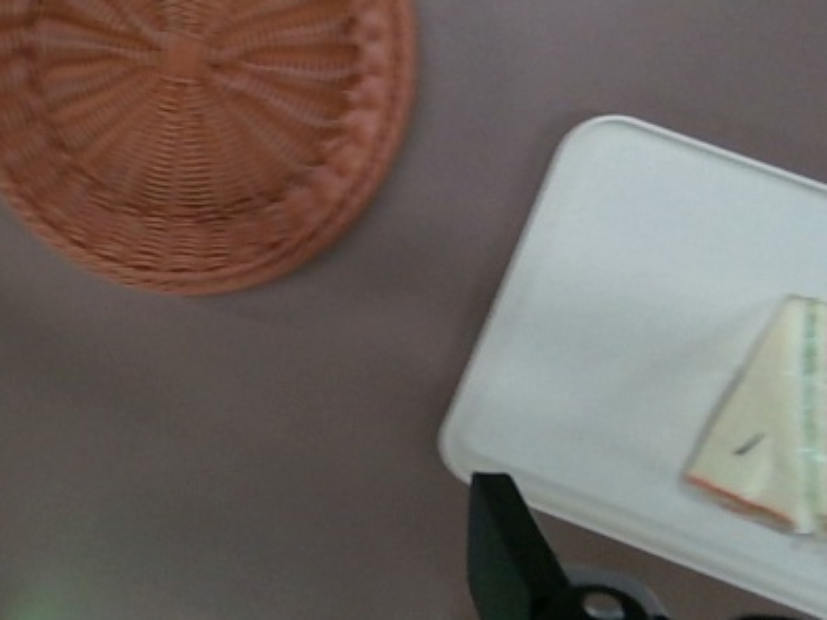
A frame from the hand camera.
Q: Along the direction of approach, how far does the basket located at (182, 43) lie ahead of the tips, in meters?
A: Roughly 0.382 m ahead of the tips.
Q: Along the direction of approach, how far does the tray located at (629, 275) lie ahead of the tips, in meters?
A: Roughly 0.352 m ahead of the tips.
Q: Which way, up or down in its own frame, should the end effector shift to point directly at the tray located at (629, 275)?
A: For pointing at the tray located at (629, 275), the required vertical shift in gripper coordinates is down.
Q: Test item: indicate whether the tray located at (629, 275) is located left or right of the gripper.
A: The answer is right.
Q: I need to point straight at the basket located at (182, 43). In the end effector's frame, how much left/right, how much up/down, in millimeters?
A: The gripper should go 59 mm to the left and 104 mm up.
